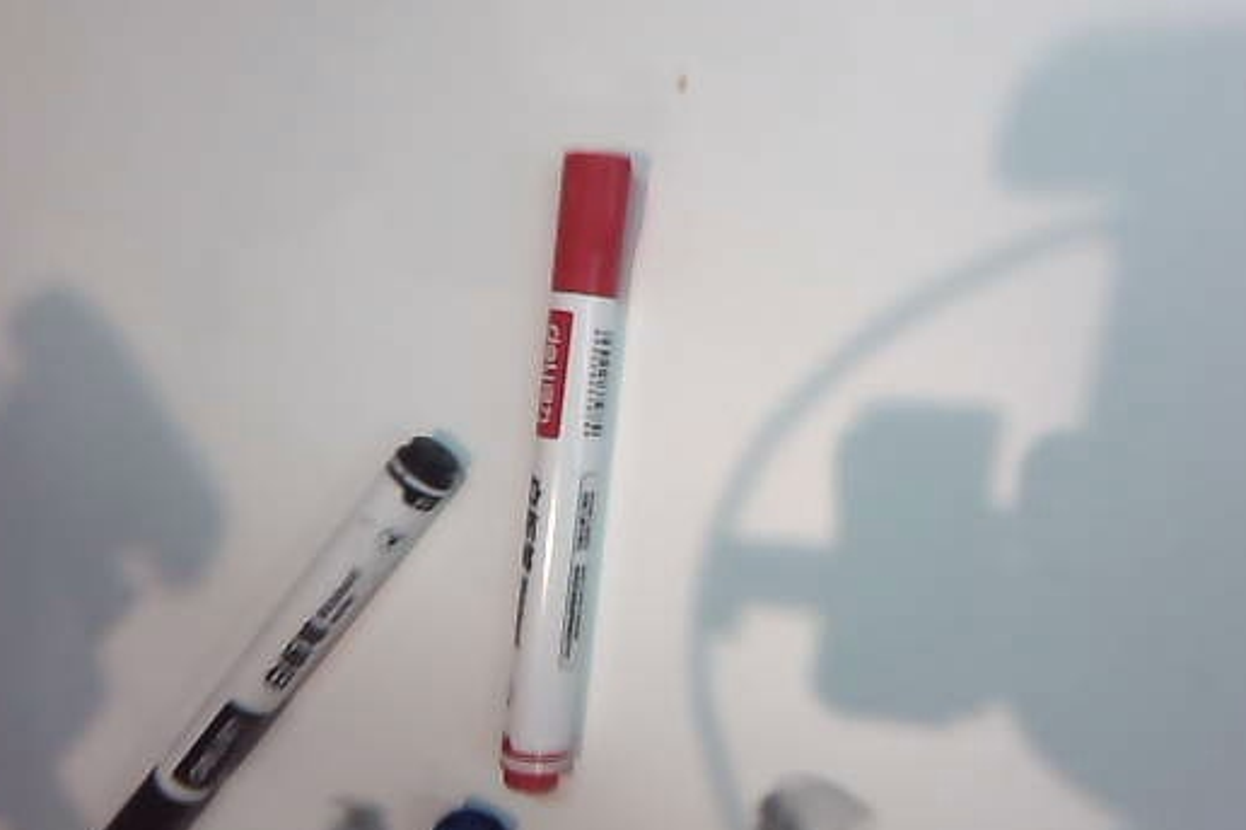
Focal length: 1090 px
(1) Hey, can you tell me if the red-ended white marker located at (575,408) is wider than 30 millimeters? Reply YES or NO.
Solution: NO
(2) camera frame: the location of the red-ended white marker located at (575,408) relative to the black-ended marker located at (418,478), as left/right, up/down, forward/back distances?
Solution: 37 millimeters right, 16 millimeters up and 11 millimeters back
